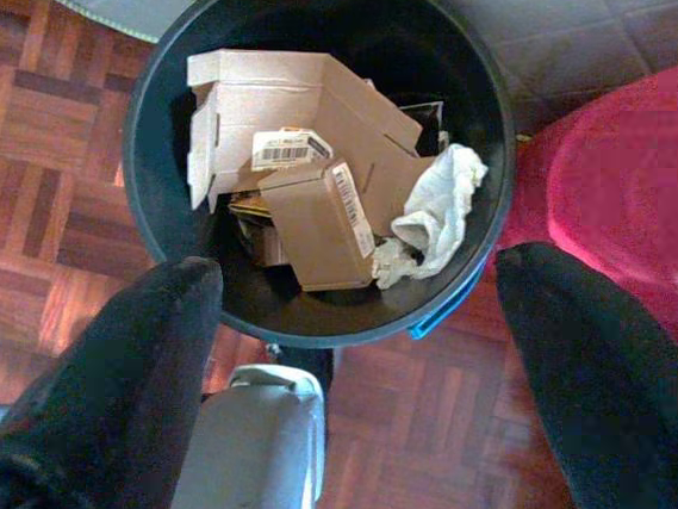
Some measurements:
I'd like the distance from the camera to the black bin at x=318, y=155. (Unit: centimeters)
45.6 centimeters

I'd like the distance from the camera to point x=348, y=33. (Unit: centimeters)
39.5 centimeters

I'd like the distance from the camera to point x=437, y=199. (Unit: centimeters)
38.3 centimeters

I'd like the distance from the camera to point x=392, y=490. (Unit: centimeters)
63.3 centimeters

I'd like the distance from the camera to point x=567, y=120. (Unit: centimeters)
32.2 centimeters

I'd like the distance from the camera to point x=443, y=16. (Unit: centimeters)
32.3 centimeters

